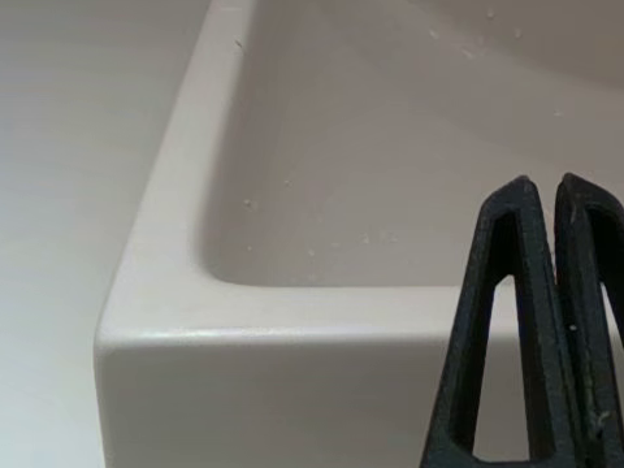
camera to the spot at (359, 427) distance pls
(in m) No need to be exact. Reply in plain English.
The camera depth at the spot at (359, 427) is 0.19 metres.

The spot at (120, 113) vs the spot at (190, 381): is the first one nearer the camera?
nope

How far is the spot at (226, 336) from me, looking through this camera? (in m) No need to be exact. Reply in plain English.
The estimated depth of the spot at (226, 336) from the camera is 0.18 metres.

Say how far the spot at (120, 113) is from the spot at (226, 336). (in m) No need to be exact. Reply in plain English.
The distance from the spot at (120, 113) to the spot at (226, 336) is 0.20 metres.

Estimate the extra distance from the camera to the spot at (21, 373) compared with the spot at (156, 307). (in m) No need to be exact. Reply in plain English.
Depth-wise, the spot at (21, 373) exceeds the spot at (156, 307) by 0.07 metres.

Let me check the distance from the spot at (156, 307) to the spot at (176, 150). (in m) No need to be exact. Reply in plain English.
As the crow flies, the spot at (156, 307) to the spot at (176, 150) is 0.05 metres.

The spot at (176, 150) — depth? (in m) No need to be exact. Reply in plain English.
In camera coordinates, the spot at (176, 150) has a depth of 0.22 metres.

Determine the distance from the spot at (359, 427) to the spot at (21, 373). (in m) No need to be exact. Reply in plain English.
The distance separating the spot at (359, 427) and the spot at (21, 373) is roughly 0.11 metres.

